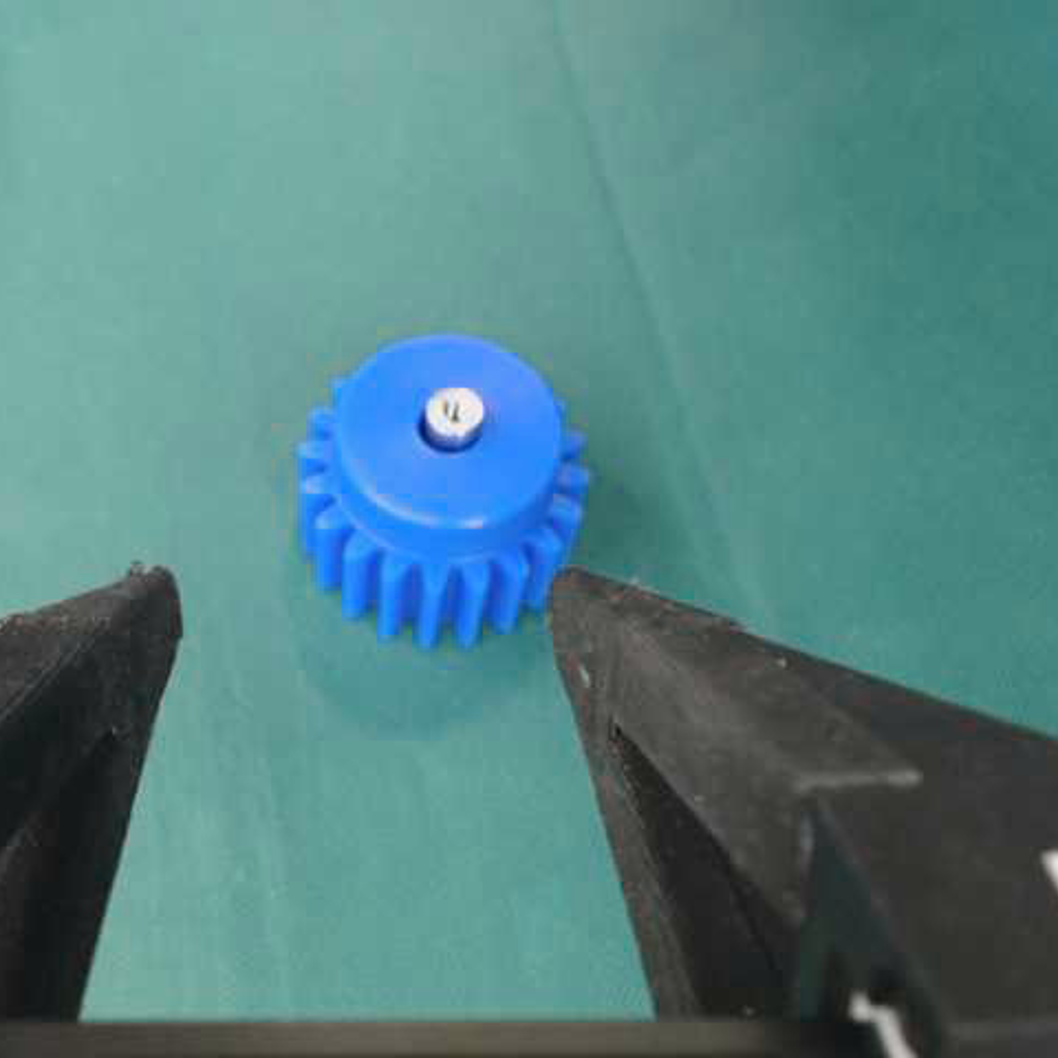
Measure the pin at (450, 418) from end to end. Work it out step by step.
Physical size ≈ 1.2 cm
Edges: (424, 418), (483, 418)
Size in the image = 483 − 424 = 59 px
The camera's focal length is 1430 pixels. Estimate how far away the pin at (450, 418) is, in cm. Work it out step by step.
Distance from the camera = focal length × physical size / size in the image = 1430 × 1.2 / 59 = 29.1 cm
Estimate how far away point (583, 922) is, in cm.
29.9
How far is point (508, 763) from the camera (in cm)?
31.5
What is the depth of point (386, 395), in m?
0.307
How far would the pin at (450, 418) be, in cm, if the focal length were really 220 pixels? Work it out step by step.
Distance from the camera = focal length × physical size / size in the image = 220 × 1.2 / 59 = 4.5 cm
